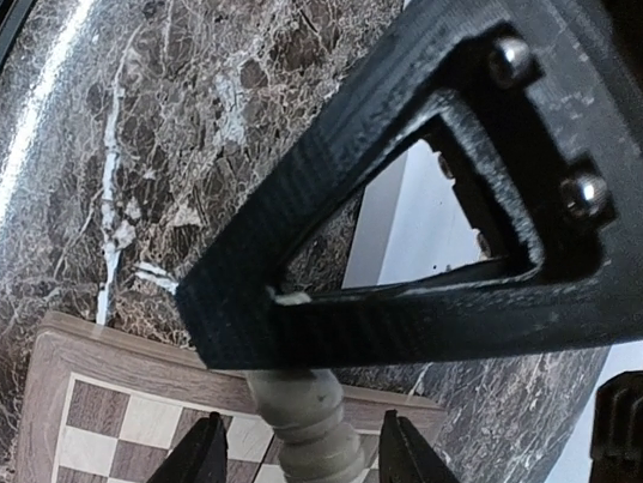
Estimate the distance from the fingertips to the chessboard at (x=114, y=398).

5.5 inches

